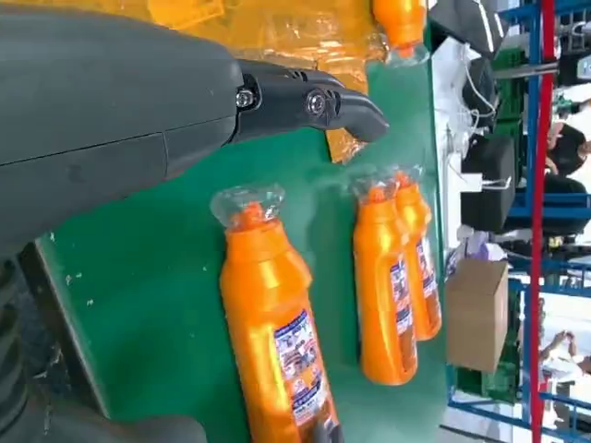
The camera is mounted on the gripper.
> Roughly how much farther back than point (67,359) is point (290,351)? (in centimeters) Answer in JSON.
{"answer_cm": 8.6}
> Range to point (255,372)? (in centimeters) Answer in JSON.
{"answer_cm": 34.6}
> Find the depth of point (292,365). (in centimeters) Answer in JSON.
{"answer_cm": 34.8}
